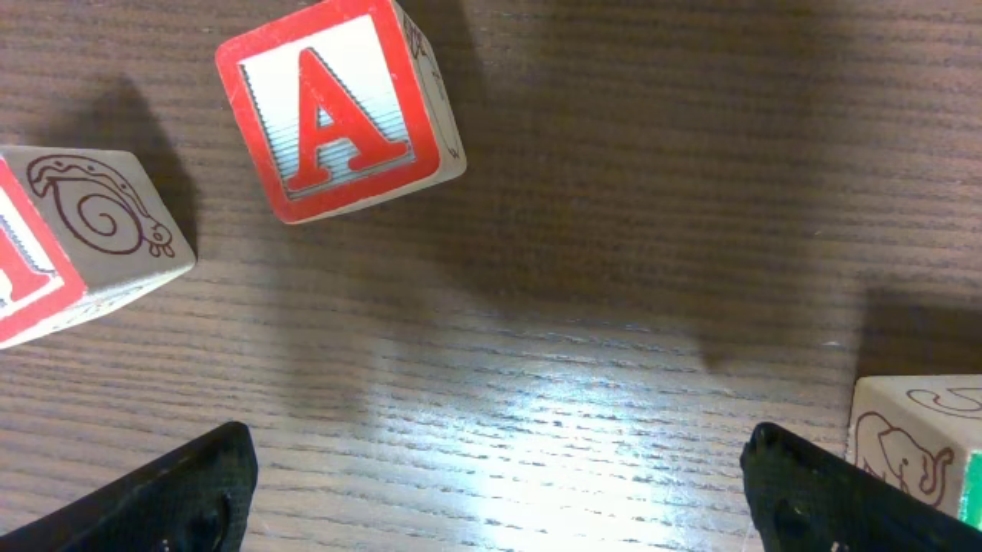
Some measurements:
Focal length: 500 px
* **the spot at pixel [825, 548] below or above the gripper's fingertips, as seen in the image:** below
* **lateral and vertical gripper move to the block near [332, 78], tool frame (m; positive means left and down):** (0.024, -0.066)
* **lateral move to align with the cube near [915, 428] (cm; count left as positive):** -7.9
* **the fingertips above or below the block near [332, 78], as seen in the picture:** below
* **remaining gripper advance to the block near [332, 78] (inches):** 0.5
